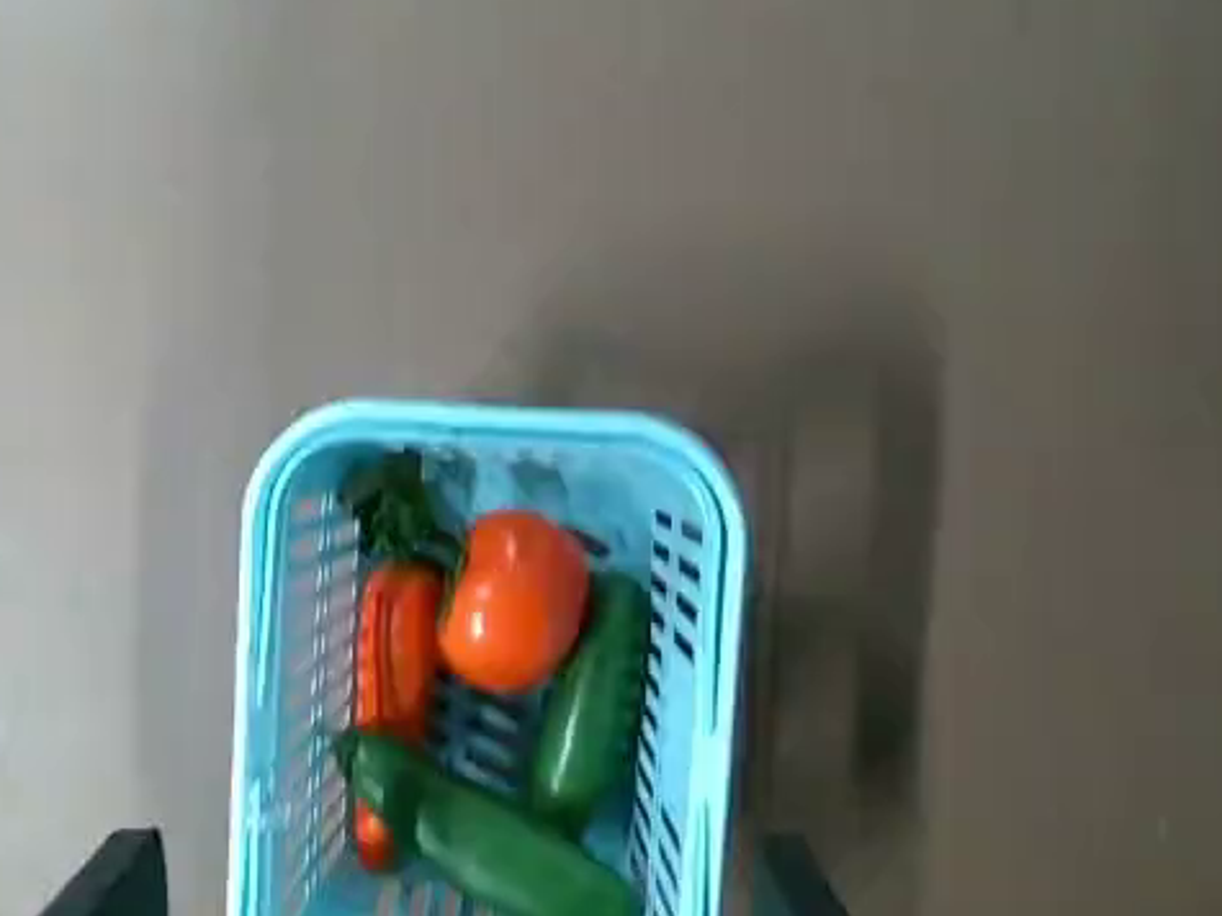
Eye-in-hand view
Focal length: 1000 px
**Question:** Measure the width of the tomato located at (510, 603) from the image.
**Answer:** 7 cm

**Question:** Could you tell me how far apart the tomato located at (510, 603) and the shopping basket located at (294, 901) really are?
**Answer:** 17 cm

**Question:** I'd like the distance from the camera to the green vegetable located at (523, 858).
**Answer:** 47 cm

